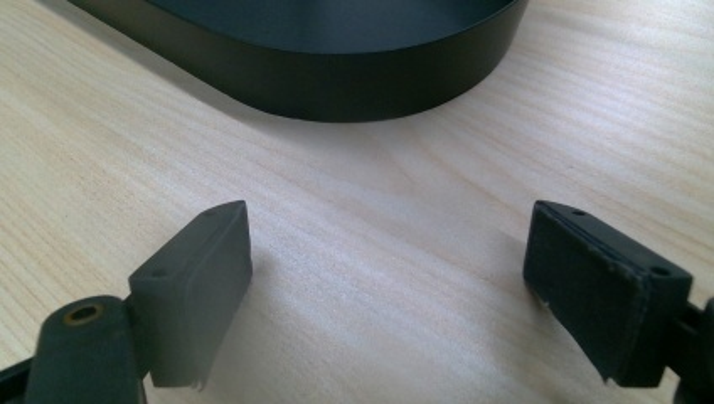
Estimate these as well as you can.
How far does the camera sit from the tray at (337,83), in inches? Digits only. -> 4.4
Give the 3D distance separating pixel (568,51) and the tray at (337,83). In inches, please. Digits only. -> 4.0
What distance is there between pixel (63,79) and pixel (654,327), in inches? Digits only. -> 7.6
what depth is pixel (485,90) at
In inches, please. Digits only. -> 5.4
